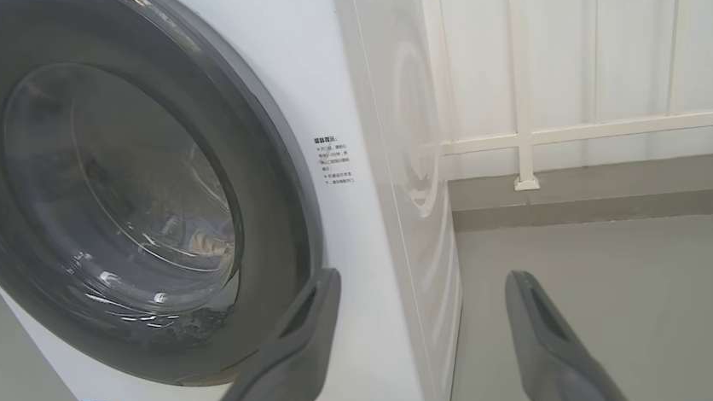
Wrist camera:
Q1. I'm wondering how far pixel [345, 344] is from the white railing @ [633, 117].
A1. 98.8 centimetres.

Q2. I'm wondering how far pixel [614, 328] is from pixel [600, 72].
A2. 64.9 centimetres.

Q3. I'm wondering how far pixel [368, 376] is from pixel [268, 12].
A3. 39.4 centimetres.

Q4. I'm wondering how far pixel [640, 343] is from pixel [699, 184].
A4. 54.6 centimetres.

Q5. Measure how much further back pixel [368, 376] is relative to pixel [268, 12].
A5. 13.7 centimetres.

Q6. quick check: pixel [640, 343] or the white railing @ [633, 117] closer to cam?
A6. Pixel [640, 343].

